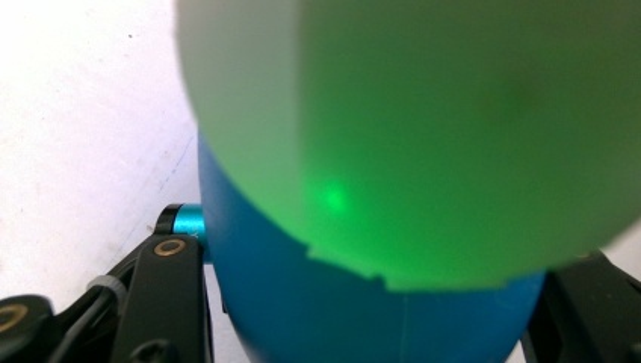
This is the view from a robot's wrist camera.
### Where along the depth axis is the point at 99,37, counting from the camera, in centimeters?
Around 22.1 centimeters.

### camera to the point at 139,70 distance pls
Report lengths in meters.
0.218 meters.

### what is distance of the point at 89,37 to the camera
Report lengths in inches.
That's 8.7 inches.

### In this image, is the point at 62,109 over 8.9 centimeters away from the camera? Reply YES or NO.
YES

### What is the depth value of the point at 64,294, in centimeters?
The depth is 20.0 centimeters.

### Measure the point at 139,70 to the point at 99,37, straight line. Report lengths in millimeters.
About 38 millimeters.

